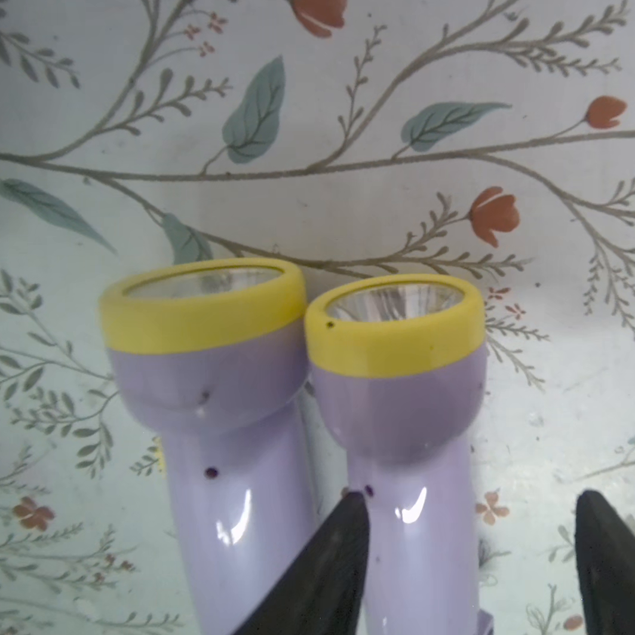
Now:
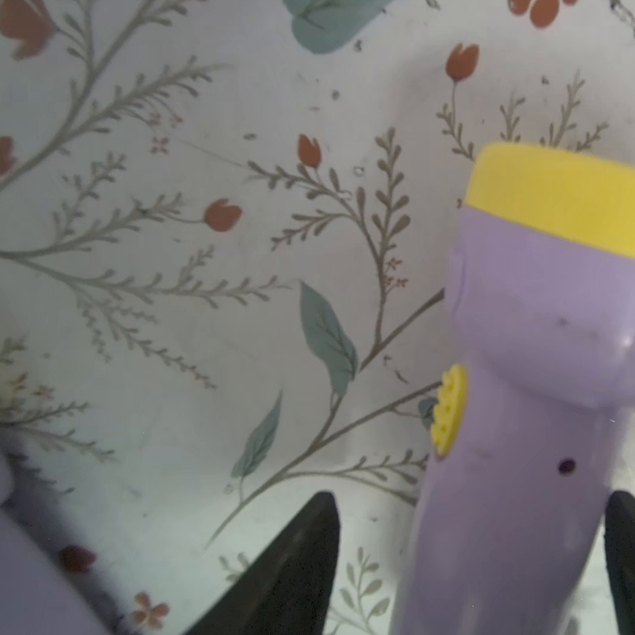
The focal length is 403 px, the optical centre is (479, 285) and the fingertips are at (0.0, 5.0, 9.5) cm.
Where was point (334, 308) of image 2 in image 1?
out of view
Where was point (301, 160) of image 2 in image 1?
out of view
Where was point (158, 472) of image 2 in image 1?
[569, 412]
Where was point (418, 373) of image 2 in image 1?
out of view
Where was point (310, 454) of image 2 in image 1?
out of view
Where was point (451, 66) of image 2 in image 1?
out of view
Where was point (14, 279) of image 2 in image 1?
[551, 212]
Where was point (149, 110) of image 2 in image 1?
out of view
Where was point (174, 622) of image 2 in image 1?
[506, 524]
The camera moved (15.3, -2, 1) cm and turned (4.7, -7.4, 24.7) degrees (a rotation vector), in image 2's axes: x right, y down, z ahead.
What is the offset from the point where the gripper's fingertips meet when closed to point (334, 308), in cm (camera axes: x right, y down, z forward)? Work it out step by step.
Match in image 1: out of view, so can't triangulate
Depth ≈ 10.2 cm
Right of the camera = (x - centre x) * depth / focal length = (334 - 479) * 10.2 / 403 = -3.7 cm
Down from the camera = (y - centre y) * depth / focal length = (308 - 285) * 10.2 / 403 = 0.6 cm
Offset = (right, down, depth) - fingertips = (-3.7, 0.6, 10.2) - (0.0, 5.0, 9.5) = (-3.7, -4.4, 0.7) cm
Would the fingertips close on that exact spot? no
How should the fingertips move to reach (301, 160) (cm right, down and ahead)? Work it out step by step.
Match in image 1: out of view, so can't triangulate
Depth ≈ 9.7 cm
Right of the camera ≈ -4.3 cm
Down from the camera ≈ -2.8 cm
Offset = (right, down, depth) - fingertips = (-4.3, -2.8, 9.7) - (0.0, 5.0, 9.5) = (-4.3, -7.8, 0.2) cm
Would the fingertips close on that exact spot? no
